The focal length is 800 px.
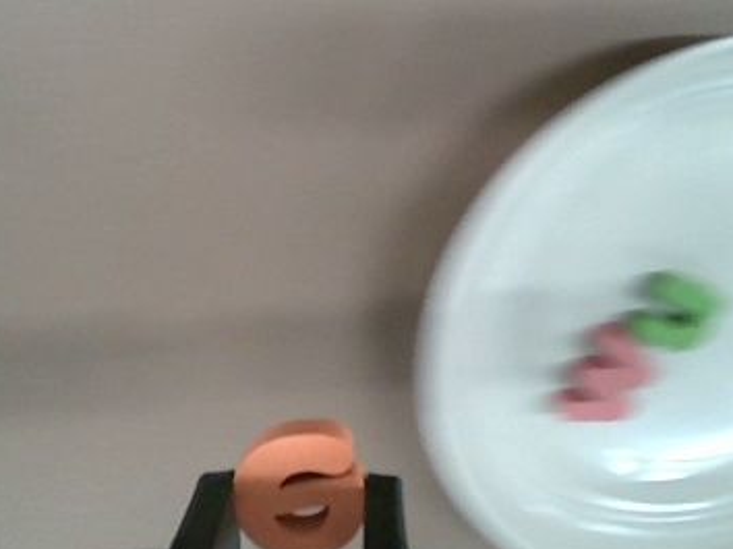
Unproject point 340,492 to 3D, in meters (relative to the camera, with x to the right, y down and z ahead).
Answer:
(-0.005, 0.040, 0.152)

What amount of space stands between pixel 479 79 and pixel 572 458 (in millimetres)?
138

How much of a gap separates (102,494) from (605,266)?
7.38 inches

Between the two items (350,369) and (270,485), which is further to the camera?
(350,369)

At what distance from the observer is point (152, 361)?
261 mm

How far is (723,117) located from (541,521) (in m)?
0.148

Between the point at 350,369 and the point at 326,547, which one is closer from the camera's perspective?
the point at 326,547

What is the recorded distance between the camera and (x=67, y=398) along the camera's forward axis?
0.265 metres

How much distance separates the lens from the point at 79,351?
258 mm

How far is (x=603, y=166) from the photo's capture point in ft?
0.786

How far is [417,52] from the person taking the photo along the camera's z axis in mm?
228

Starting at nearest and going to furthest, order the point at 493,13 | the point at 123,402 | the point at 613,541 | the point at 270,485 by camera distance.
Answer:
the point at 270,485
the point at 493,13
the point at 123,402
the point at 613,541

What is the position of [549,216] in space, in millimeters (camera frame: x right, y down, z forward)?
(56, -18, 244)

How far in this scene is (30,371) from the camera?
259 mm

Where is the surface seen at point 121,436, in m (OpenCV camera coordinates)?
(-0.083, 0.054, 0.272)

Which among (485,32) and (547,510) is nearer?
(485,32)

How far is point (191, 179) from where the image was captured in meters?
0.237

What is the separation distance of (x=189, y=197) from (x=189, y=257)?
2.0cm

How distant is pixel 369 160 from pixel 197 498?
0.122m

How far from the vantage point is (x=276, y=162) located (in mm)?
237

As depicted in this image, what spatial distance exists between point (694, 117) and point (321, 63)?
4.37 inches

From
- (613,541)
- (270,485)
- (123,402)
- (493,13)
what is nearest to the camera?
(270,485)

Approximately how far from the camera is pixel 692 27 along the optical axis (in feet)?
0.761
